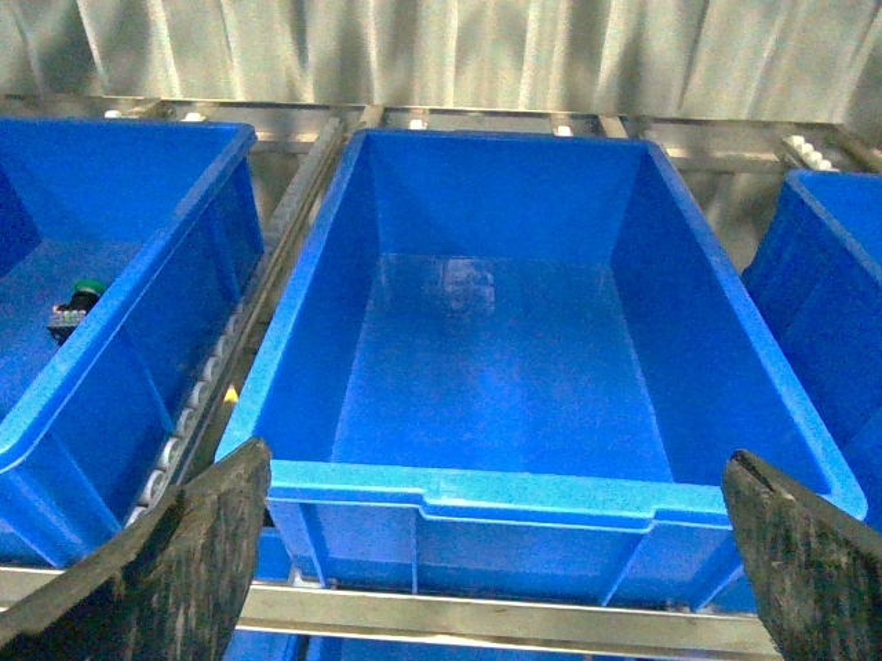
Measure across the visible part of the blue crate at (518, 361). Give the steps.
Physical size ≈ 35.8 cm
Edges: (259, 352), (797, 382)
Size in pixels = √((797 - 259)² + (382 - 352)²) = 539 px
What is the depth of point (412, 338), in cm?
64.3
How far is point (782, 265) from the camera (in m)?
0.587
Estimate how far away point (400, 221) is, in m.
0.745
